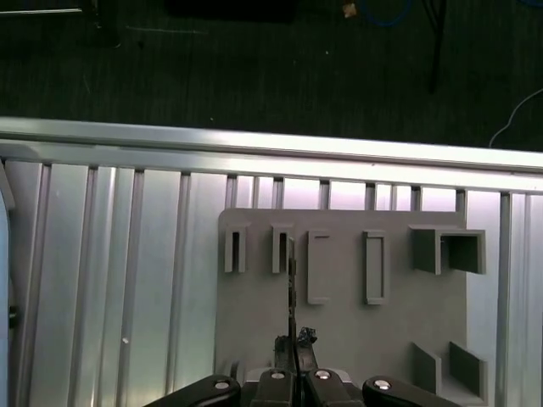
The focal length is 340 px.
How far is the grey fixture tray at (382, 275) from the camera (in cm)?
28.3
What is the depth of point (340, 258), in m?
0.278
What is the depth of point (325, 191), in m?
0.290
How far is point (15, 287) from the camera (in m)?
0.275
